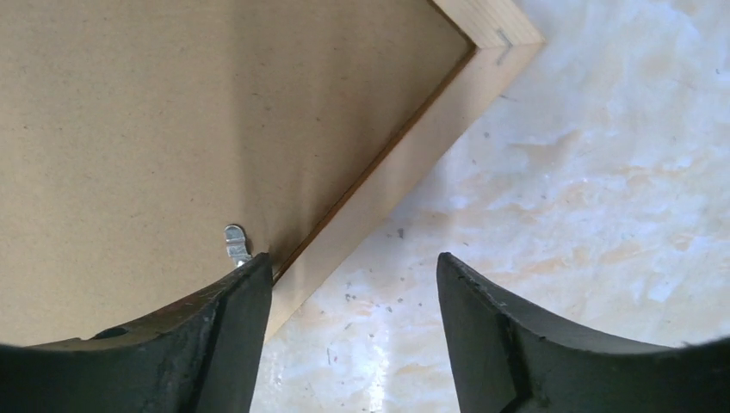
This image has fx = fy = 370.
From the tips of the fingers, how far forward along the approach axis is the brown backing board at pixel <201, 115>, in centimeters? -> about 3.4cm
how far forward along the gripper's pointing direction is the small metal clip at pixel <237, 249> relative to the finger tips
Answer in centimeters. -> about 1.0cm
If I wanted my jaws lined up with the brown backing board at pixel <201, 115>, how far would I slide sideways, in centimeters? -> 5.6cm left
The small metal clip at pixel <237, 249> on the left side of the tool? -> yes
